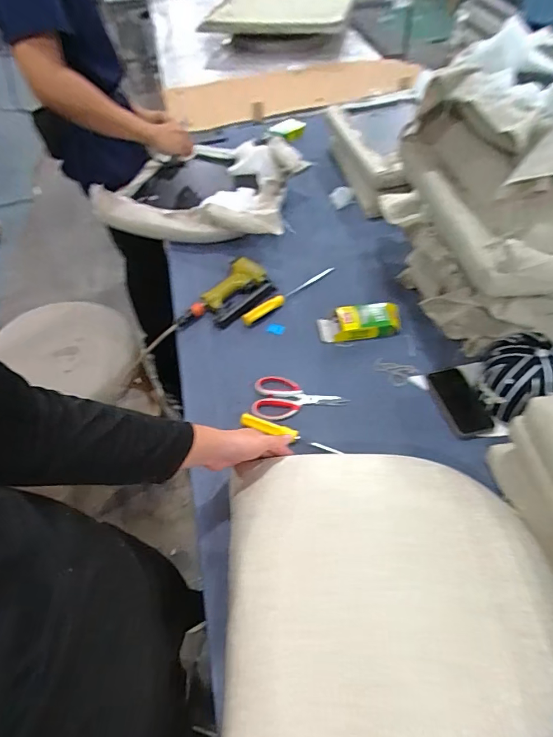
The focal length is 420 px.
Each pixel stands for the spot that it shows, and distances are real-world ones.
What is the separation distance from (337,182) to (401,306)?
569 mm

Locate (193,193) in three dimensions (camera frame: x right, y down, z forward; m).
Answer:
(-0.251, -0.515, 1.364)

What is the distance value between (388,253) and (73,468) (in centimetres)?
97.7

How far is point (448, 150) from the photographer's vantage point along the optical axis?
800mm

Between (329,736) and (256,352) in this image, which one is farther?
(256,352)

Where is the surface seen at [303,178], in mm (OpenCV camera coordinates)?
(79, -530, 1290)

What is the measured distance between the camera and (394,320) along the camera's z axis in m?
0.956

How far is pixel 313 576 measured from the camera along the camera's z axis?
0.548 metres

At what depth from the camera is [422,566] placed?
1.777 ft

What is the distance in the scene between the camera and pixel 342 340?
96.3 cm

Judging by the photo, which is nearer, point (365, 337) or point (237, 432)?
point (237, 432)

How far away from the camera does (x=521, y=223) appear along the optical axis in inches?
25.61

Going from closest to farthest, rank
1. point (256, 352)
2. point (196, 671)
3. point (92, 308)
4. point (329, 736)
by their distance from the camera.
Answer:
point (329, 736) → point (256, 352) → point (196, 671) → point (92, 308)

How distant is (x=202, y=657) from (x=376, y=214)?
1.393 meters

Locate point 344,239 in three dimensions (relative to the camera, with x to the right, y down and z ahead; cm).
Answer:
(18.8, -34.2, 121.2)

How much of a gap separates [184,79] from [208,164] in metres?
1.440

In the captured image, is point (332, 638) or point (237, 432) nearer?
point (332, 638)

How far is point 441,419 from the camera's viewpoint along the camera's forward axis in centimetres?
81.0

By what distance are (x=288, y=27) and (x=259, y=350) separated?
1959 mm

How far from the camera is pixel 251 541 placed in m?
0.584

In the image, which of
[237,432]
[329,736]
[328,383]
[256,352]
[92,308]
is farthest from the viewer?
[92,308]

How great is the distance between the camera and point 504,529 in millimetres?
567

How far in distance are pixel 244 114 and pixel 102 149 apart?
0.824m
